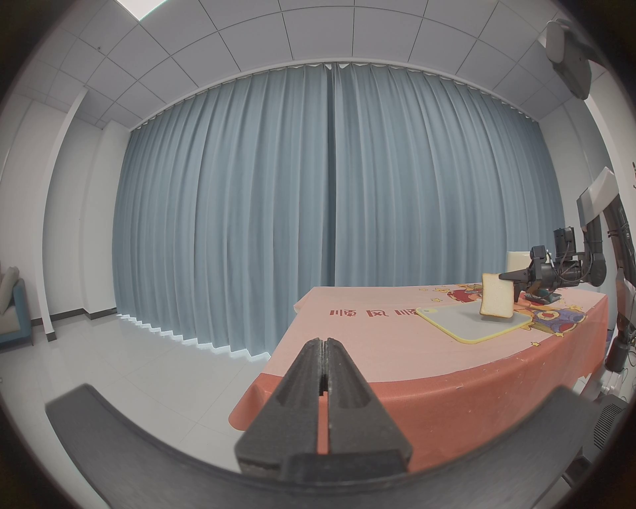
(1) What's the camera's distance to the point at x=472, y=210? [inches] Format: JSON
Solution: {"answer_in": 42.7}
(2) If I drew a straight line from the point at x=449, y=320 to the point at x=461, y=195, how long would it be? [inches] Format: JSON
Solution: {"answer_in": 51.1}
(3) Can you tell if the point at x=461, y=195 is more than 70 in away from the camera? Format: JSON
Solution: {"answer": false}
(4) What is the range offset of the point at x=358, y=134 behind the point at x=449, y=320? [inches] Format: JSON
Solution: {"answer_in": 33.6}
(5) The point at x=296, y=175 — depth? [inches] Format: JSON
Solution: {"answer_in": 46.8}
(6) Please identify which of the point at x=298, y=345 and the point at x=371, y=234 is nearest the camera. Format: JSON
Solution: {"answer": "point at x=298, y=345"}
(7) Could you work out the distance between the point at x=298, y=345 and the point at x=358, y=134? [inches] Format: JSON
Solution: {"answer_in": 56.8}
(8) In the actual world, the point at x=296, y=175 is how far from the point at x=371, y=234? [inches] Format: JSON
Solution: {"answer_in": 26.9}
